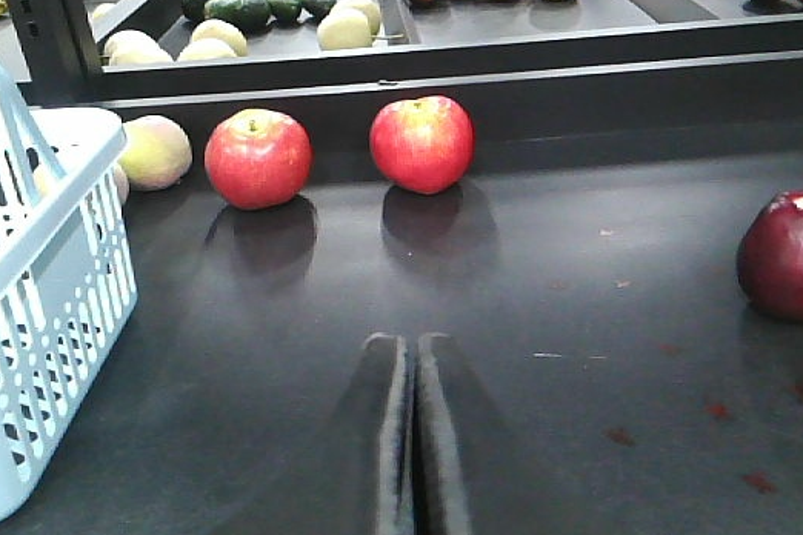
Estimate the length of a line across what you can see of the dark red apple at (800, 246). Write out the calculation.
True span ≈ 8.6 cm
Opposite edges: (800, 191), (800, 320)
Span in the image = 320 - 191 = 129 px
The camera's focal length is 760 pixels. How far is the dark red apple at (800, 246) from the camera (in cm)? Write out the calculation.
Depth = focal length · true span / span in the image = 760 · 8.6 / 129 = 50.7 cm
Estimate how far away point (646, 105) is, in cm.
82.2
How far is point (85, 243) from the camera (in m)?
0.497
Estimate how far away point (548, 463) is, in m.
0.433
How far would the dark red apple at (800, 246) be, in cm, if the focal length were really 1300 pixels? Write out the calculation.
Depth = focal length · true span / span in the image = 1300 · 8.6 / 129 = 86.7 cm
